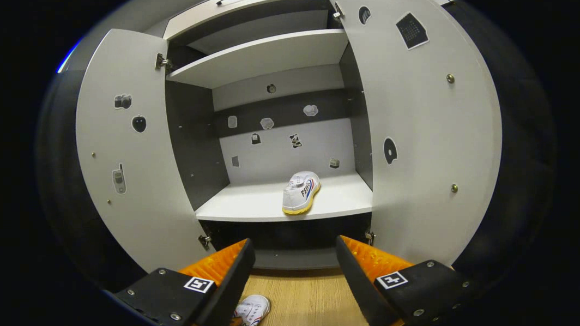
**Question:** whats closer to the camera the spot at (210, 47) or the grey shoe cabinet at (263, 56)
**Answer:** grey shoe cabinet at (263, 56)

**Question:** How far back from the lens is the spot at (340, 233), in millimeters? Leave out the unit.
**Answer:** 559

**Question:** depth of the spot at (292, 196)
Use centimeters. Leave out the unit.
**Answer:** 36.6

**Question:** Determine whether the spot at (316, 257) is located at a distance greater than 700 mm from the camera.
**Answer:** No.

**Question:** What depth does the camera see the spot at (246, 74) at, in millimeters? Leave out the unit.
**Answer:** 521

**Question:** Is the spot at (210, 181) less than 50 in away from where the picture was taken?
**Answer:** Yes.

